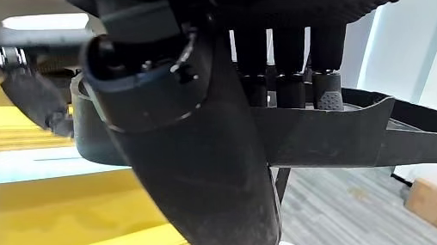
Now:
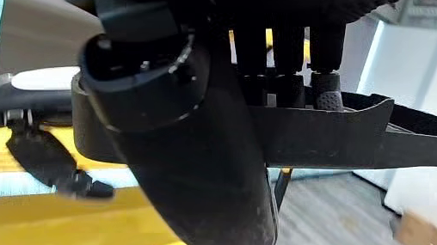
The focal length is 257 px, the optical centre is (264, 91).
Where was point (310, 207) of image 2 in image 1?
[320, 181]
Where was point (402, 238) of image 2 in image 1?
[413, 206]
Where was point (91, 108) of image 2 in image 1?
on the gripper
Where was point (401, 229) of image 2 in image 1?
[412, 198]
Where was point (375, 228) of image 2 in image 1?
[385, 198]
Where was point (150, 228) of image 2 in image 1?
hidden
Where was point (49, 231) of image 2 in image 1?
[56, 215]
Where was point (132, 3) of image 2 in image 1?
on the gripper
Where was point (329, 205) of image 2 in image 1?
[339, 178]
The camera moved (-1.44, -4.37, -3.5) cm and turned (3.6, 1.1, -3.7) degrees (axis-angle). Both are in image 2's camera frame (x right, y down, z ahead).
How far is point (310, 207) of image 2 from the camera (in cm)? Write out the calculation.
Same point in image 1: (320, 181)
Lens distortion: small
Without the rotation = (320, 181) rotated by (-3.6, -1.1, 3.7) degrees = (310, 203)
Disparity in y = 203 - 207 = -4 px, too small to triangulate
Depth by eye ≈ 160.2 cm
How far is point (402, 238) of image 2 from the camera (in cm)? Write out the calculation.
Same point in image 1: (413, 206)
Lens distortion: small
Without the rotation = (413, 206) rotated by (-3.6, -1.1, 3.7) degrees = (403, 234)
Disparity in y = 234 - 238 = -4 px, too small to triangulate
Depth by eye ≈ 146.2 cm
